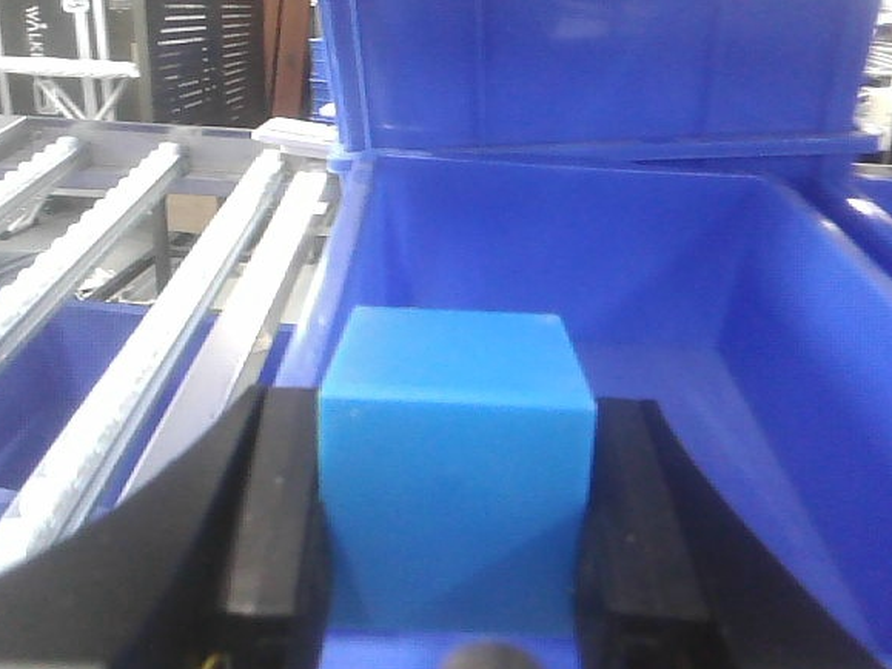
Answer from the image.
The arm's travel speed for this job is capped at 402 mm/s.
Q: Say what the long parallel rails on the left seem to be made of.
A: Metal
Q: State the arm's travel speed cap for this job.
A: The arm's travel speed is capped at 402 mm/s.
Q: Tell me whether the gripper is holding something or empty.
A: The gripper is holding something between its fingers.
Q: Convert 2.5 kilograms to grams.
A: 2.5 kilograms is 2500 grams.
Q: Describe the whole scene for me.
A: A gripper with dark fingers holds a light blue block in front of an open, darker blue bin. Long silvery rails run along the left side, and more blue containers are nearby. The cluttered background includes dark slatted panels and metal framework.
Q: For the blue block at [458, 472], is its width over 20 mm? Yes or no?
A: yes
